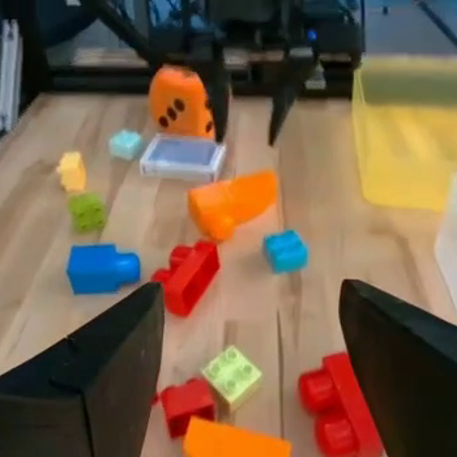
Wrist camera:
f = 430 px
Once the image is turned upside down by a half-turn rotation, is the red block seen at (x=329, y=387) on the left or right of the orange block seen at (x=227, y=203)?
left
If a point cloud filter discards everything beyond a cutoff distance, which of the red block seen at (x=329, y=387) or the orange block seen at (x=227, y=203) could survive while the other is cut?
the red block
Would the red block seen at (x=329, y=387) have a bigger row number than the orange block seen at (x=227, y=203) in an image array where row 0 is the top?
yes
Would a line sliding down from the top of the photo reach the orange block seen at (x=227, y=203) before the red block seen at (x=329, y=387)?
yes
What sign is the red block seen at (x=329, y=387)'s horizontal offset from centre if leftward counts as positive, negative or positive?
negative
